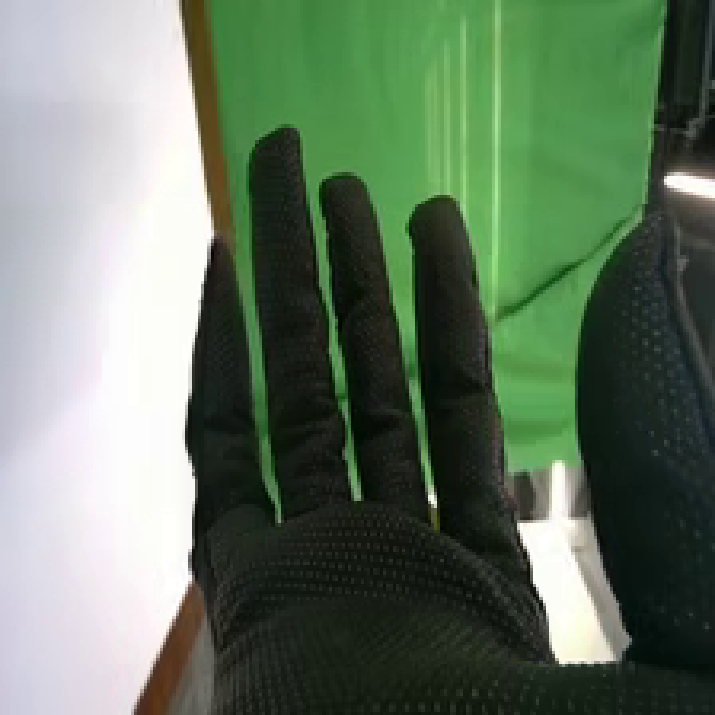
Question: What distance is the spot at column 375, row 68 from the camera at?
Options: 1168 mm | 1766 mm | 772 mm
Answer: 1168 mm

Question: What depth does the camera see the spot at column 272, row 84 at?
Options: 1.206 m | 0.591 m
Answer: 1.206 m

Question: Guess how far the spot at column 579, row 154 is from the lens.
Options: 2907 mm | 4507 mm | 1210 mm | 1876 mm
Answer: 1210 mm

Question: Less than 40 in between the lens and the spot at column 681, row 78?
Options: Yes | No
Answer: No

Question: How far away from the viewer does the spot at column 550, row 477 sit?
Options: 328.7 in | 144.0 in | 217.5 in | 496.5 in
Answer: 144.0 in

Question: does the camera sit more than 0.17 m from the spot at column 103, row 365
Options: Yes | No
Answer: Yes

